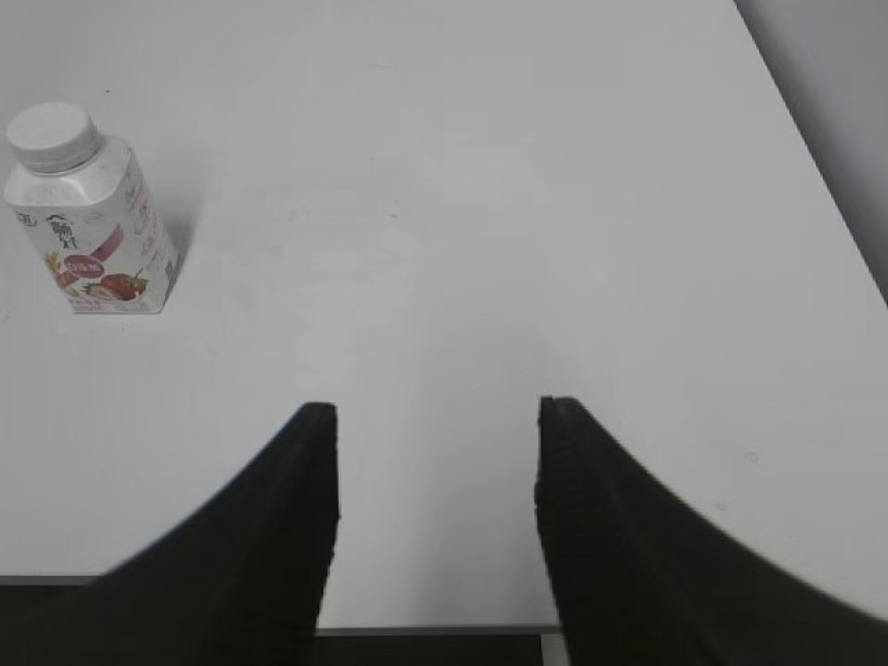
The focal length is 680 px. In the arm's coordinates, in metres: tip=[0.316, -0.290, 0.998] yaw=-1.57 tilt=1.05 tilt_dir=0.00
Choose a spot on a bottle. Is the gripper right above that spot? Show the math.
Bottle: pixel (90, 224)
Where the gripper would land: (427, 664)
Error right in the image ≈ -0.175 m
Error up in the image ≈ 0.196 m
Image right, in the arm's axes = (cos(yaw), sin(yaw)) = (cos(-1.57), sin(-1.57)) = (0.001, -1.000)
Image up, in the arm's axes = (-sin(yaw), cos(yaw)) = (1.000, 0.001)
Move = error right * image right + error up * image up = -0.175 * (0.001, -1.000) + 0.196 * (1.000, 0.001) = (0.196, 0.175) m
Goal = tip + move = (0.316, -0.290) + (0.196, 0.175) = (0.512, -0.115) m
Distance to move = sqrt(0.196^2 + 0.175^2) = 0.263 m
Lined up (within 0.02 m)? 0.263 >= 0.02, so no
